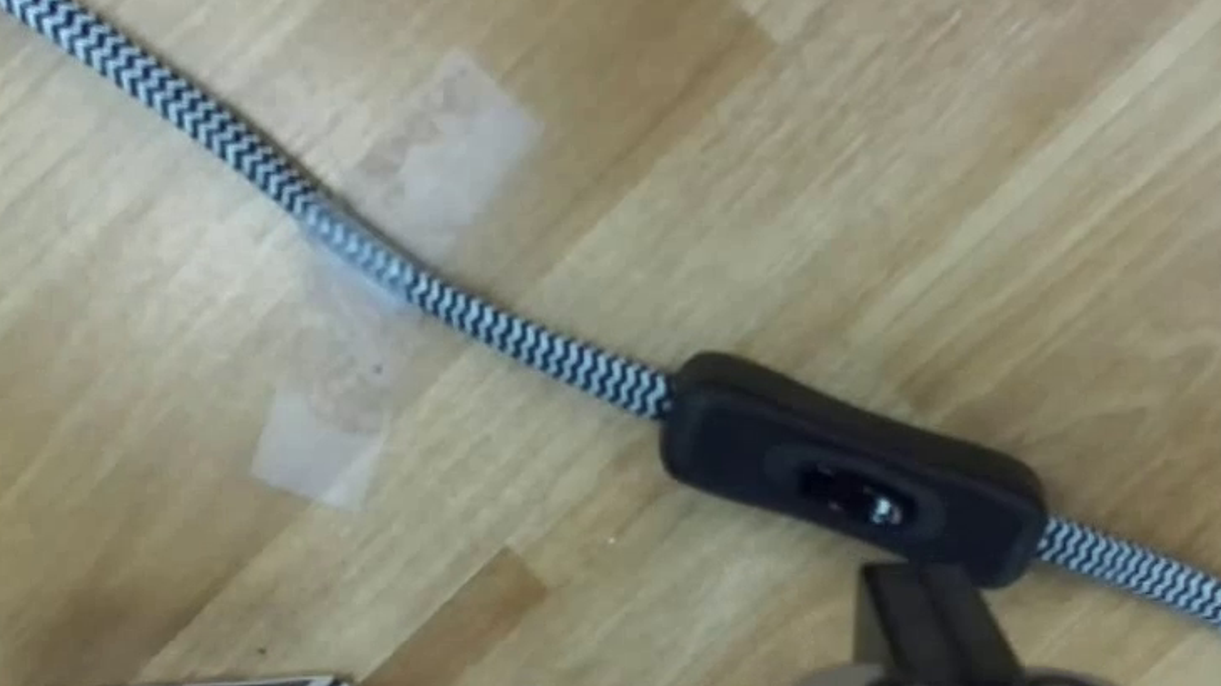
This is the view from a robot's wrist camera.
Query: To pick up the black inline switch, how wide is it across? Tell me briefly.
Result: The width across the black inline switch works out to 1.9 cm.
Query: What's the z-distance of the black inline switch from the camera? Tell me briefly.
Result: The range from the camera to the black inline switch is 17.8 cm.
Query: What's the overall length of the black inline switch? Tell me briefly.
Result: End to end, the black inline switch spans about 5.7 cm.
